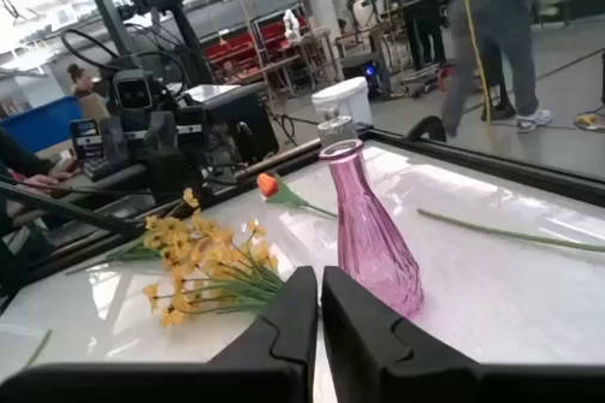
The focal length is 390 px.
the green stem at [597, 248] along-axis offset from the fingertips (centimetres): 16.8
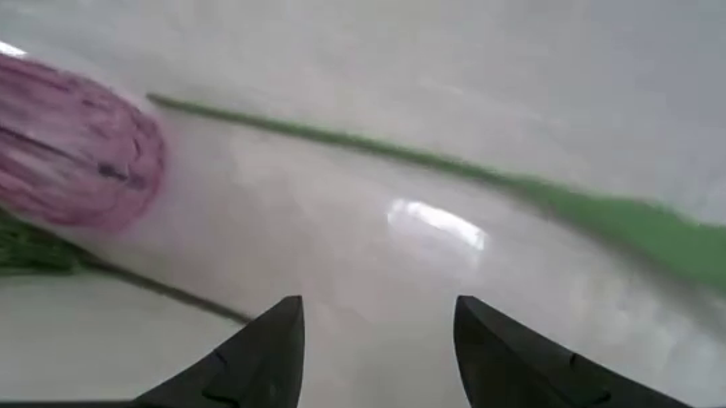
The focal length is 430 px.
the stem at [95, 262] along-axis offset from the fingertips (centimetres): 10.2
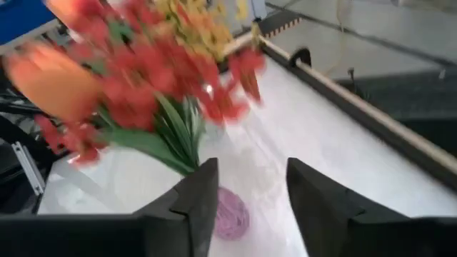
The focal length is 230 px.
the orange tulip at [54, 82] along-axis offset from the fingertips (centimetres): 3.6
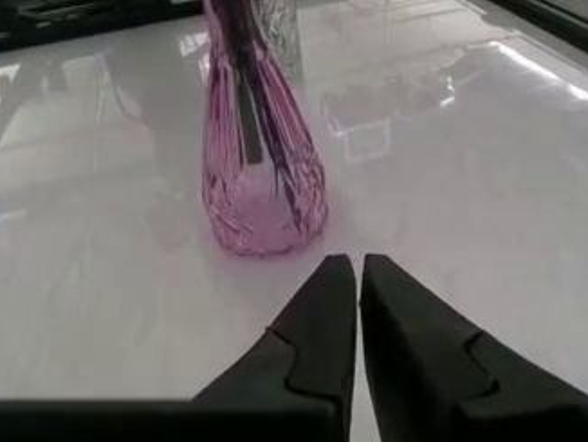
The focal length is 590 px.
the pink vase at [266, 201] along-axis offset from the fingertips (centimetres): 18.8
